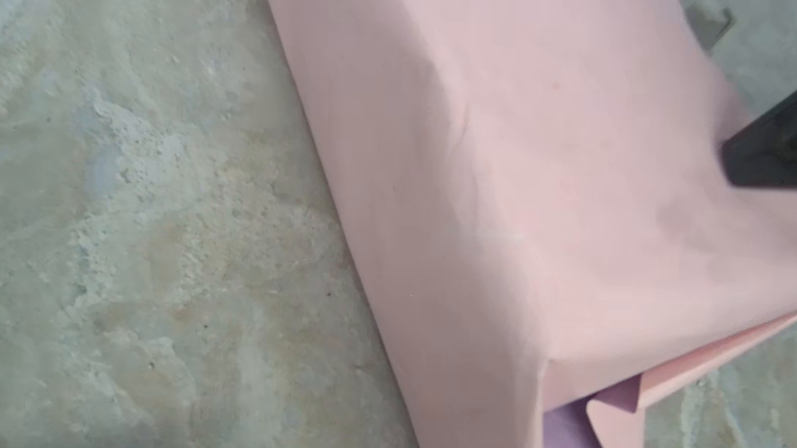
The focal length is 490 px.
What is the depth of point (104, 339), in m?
0.15
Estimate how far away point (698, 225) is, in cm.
13.2
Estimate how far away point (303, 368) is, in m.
0.16
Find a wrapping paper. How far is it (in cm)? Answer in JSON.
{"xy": [520, 104], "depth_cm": 12.1}
